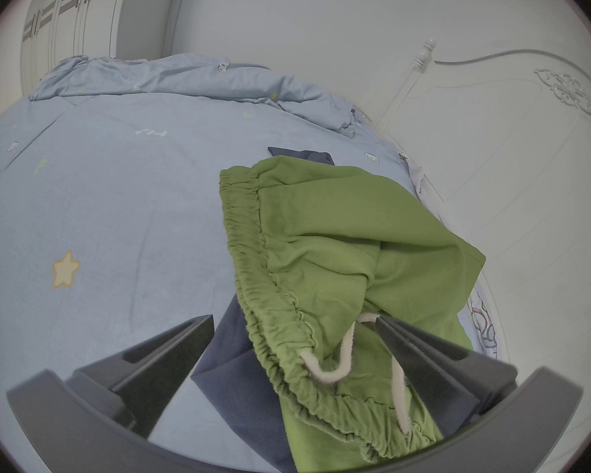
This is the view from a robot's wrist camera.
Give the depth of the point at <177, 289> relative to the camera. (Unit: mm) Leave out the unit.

127

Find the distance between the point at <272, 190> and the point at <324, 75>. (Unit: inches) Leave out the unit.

55.0

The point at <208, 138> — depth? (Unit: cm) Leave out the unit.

25.4

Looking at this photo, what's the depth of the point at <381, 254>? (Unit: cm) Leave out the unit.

12.2

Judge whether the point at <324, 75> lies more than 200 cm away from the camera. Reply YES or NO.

NO.

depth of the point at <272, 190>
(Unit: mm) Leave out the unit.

132

